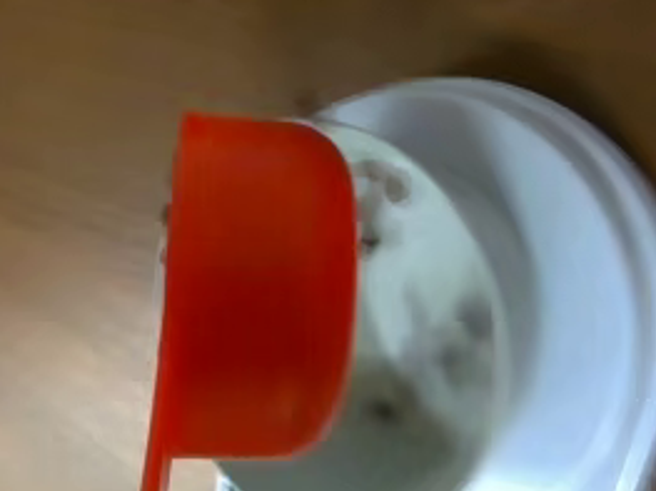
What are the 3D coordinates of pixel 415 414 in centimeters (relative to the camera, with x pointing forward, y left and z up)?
(26.0, -2.6, -5.3)

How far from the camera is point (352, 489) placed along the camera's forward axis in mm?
254

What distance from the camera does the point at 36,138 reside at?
17.50 inches

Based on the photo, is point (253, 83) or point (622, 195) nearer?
point (622, 195)

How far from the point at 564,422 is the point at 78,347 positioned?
0.286m

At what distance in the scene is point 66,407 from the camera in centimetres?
45.4

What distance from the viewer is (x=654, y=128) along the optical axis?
0.843 ft

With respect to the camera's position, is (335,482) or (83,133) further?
(83,133)

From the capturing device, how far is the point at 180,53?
36.9 cm

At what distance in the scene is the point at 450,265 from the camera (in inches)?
9.70

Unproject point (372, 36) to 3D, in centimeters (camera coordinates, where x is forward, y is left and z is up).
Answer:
(30.9, -1.5, 7.6)

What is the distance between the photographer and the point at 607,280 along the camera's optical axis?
0.754 feet

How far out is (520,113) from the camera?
0.803 feet

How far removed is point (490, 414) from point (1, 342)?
0.378 m

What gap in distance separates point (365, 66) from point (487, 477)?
5.98 inches

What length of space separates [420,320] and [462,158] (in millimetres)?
50

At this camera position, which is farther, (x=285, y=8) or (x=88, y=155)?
(x=88, y=155)

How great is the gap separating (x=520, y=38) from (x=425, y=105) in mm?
46

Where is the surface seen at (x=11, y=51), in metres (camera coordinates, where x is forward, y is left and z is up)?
(0.452, 0.184, 0.114)

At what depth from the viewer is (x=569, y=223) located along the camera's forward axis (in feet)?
0.763

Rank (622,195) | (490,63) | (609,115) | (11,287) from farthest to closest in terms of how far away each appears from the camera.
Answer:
(11,287), (490,63), (609,115), (622,195)

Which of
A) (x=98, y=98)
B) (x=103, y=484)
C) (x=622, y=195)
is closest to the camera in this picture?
(x=622, y=195)

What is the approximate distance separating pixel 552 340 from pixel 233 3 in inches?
7.77
